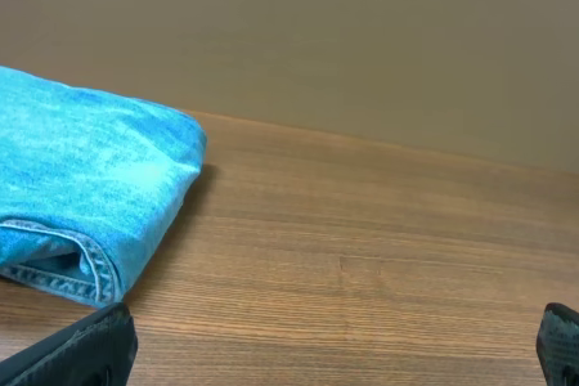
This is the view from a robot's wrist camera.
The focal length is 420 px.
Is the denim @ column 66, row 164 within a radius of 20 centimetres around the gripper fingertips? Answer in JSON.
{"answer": false}
